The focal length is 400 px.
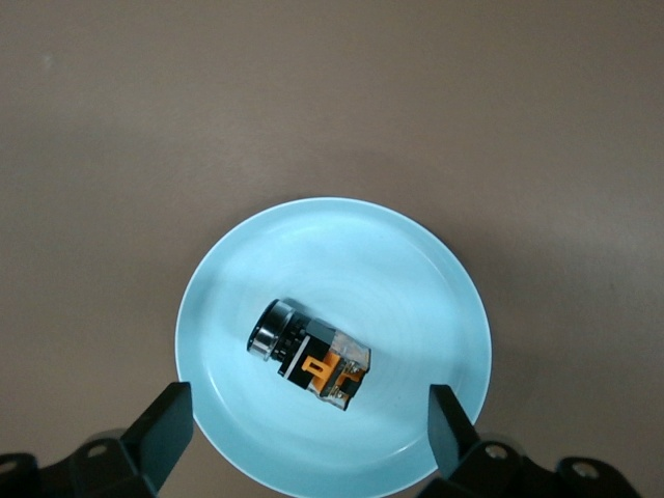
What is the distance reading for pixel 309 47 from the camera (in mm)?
234

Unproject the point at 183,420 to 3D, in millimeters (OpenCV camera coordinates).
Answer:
(-54, 59, 142)

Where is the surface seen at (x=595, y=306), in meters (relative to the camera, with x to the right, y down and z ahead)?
(0.156, 0.032, 0.239)

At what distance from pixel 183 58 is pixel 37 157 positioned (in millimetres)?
114

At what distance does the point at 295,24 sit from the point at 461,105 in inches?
4.24

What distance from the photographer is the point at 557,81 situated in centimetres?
22.6

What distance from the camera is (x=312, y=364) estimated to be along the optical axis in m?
0.222

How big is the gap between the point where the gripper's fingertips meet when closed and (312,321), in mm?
77

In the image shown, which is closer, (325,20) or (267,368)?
(325,20)

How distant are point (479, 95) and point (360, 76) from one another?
7.0cm

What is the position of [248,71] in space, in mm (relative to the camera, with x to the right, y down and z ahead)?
(-52, -109, 239)

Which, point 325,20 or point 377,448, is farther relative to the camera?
point 377,448

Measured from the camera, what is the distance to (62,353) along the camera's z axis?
0.270 meters

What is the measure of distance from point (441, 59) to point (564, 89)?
0.072 meters

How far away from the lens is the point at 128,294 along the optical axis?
0.262 m

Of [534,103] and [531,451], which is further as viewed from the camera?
[531,451]

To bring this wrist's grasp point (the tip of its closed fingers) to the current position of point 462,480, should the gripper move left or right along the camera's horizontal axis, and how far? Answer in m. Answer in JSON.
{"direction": "right", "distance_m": 0.038}

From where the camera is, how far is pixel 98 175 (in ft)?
0.832

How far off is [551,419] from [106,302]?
0.970ft

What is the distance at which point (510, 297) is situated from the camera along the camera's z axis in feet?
0.796

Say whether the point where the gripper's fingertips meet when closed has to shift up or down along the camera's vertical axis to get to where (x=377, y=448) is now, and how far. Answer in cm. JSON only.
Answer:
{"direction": "down", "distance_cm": 6.1}

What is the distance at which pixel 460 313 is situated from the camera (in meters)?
0.233

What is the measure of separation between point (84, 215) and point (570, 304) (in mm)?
309

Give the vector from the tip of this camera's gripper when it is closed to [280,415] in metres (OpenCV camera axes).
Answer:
(-0.025, 0.042, 0.094)

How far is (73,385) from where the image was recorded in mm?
273
